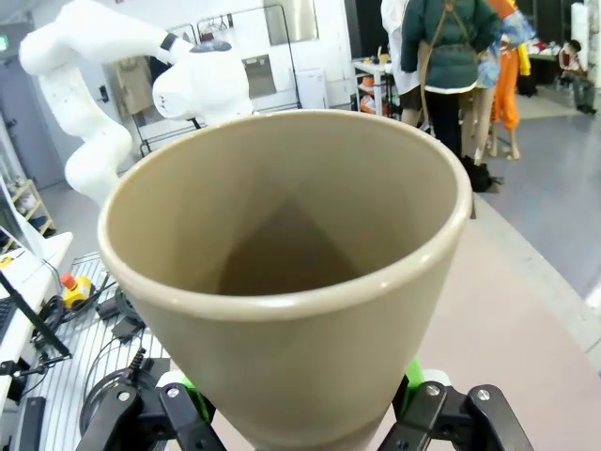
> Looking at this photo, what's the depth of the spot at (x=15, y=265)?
roughly 0.939 m
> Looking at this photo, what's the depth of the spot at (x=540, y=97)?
roughly 3.667 m
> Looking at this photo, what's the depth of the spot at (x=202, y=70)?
roughly 0.440 m
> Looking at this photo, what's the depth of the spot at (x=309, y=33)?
roughly 3.457 m
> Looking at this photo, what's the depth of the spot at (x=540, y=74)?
roughly 3.726 m
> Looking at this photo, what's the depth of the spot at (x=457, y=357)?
roughly 0.414 m
